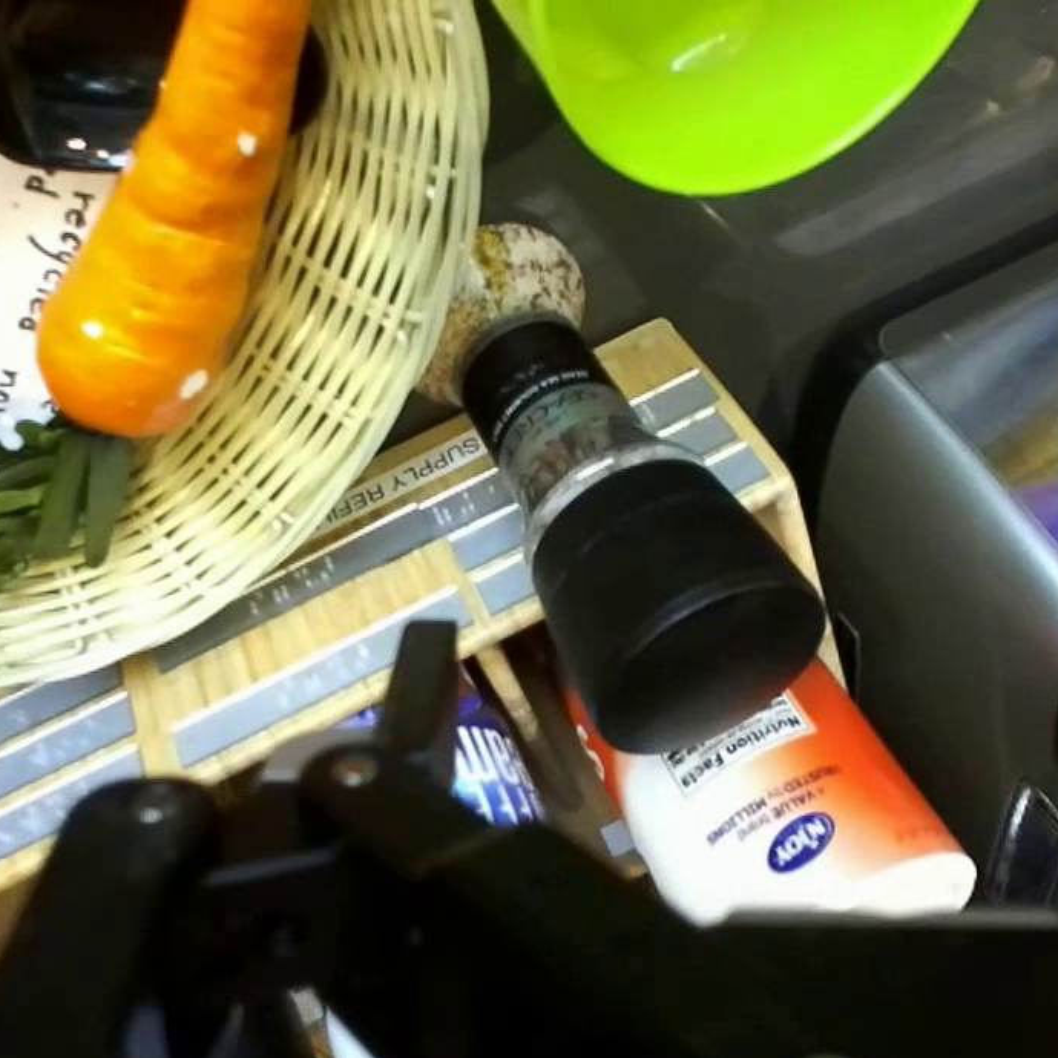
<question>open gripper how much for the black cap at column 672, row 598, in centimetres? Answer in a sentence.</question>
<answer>The real width of the black cap at column 672, row 598 is roughly 5cm.</answer>
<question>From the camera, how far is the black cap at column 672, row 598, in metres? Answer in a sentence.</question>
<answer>Relative to the camera, the black cap at column 672, row 598 sits at a depth of 0.24m.</answer>
